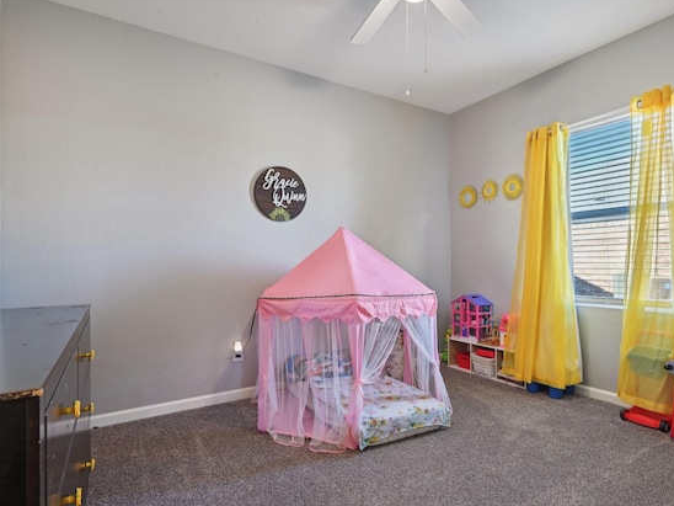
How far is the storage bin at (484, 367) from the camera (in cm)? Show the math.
Edges: (471, 365), (496, 365)
True span ≈ 25.9 cm
Apparent span = 496 − 471 = 25 px
Focal length ≈ 380 px
Distance = focal length × true span / apparent span = 380 × 25.9 / 25 = 393.7 cm
